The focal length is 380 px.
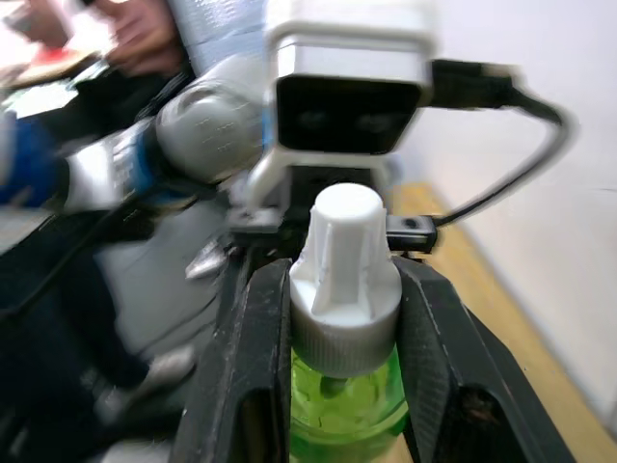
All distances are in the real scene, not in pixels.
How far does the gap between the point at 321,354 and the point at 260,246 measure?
60 mm

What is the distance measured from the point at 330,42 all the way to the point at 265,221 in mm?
63

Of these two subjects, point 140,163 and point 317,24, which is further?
point 140,163

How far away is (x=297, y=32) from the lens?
0.093 m

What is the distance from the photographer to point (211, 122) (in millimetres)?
214

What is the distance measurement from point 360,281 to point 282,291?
0.016 meters

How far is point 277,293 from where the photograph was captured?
0.251 ft

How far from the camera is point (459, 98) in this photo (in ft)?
0.392

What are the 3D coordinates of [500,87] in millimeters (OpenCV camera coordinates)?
(62, -46, 119)

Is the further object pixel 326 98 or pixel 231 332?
pixel 326 98

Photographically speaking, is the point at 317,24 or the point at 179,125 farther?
the point at 179,125

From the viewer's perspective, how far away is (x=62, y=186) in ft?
0.884

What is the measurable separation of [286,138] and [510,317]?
40.4 cm

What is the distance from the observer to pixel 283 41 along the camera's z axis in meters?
0.095

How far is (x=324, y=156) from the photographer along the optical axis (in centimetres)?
13.4

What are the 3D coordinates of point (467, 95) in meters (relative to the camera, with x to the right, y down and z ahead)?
(0.051, -0.043, 0.119)

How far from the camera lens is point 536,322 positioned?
1.385 feet
